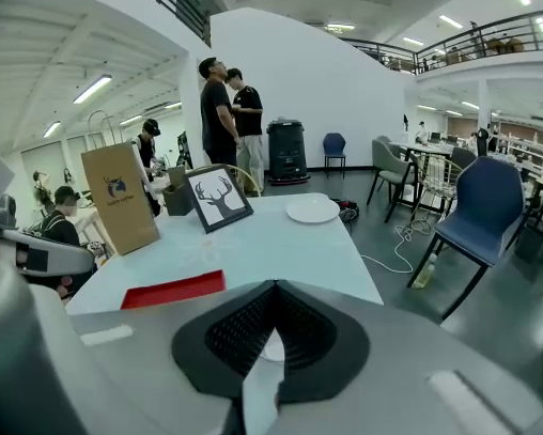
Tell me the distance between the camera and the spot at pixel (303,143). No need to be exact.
The spot at pixel (303,143) sits about 2.4 meters away.
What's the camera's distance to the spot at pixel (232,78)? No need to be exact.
Its depth is about 1.5 meters.
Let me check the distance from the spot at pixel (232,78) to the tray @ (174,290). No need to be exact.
Approximately 2.2 meters.
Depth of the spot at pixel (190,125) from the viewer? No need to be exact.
Around 2.2 meters.
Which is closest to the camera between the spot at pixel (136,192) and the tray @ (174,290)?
The tray @ (174,290) is nearer the lens.
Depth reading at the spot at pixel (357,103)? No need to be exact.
Estimated at 2.4 meters.
